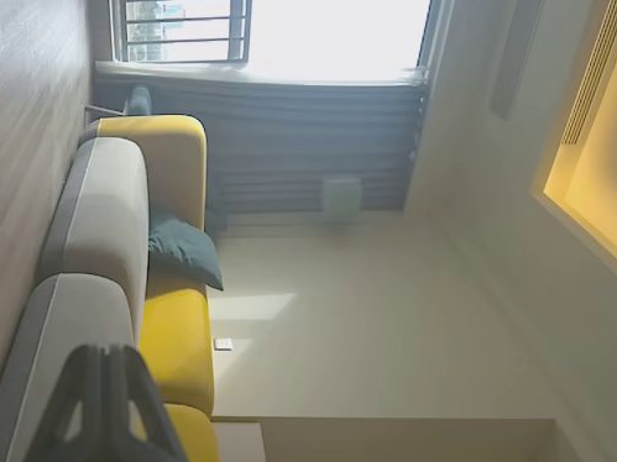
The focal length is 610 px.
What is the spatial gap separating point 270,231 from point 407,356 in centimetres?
128.9

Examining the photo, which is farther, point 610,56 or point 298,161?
point 298,161

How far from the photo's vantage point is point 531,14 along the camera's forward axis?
12.927 feet

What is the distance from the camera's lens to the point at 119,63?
3637mm

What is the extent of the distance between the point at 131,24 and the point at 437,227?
7.726 ft

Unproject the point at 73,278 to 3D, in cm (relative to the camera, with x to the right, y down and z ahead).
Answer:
(-73.3, 14.5, 181.8)

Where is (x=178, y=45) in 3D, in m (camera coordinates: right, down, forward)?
(-0.807, -1.170, 3.838)

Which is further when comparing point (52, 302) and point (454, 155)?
point (454, 155)

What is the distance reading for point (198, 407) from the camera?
2296 millimetres

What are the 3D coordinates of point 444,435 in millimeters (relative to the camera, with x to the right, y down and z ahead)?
(581, 911, 2881)

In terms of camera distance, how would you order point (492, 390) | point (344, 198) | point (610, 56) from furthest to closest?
point (344, 198) → point (610, 56) → point (492, 390)

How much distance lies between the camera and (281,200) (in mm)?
4232

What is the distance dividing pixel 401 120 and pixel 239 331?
72.33 inches

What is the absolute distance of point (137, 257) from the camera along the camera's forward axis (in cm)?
217.8

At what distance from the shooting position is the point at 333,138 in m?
4.112

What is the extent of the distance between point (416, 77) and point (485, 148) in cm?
61.8

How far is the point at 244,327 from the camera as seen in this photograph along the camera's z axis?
3.137 metres

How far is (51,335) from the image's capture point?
156.0 cm

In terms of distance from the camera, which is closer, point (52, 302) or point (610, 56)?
point (52, 302)

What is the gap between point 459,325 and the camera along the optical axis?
11.330ft

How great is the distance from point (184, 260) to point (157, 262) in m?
0.136

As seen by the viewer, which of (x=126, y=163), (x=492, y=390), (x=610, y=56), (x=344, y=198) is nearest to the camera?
(x=126, y=163)

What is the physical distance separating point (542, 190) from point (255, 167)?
1593 millimetres
